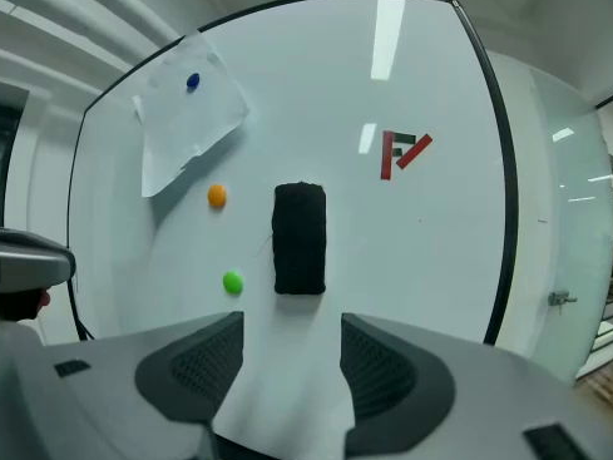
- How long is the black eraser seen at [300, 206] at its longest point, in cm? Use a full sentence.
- The true length of the black eraser seen at [300, 206], not its pixel size, is 11.2 cm.
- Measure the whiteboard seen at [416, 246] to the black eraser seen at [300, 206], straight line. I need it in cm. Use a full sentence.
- Measured point to point, the whiteboard seen at [416, 246] and the black eraser seen at [300, 206] are 13.3 cm apart.
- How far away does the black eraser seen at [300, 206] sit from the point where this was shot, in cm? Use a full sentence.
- From where the picture was taken, the black eraser seen at [300, 206] is about 18.6 cm away.
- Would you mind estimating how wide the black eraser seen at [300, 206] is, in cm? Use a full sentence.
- The black eraser seen at [300, 206] is approximately 5.5 cm in width.
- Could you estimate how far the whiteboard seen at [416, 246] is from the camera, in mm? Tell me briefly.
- The depth of the whiteboard seen at [416, 246] is 180 mm.
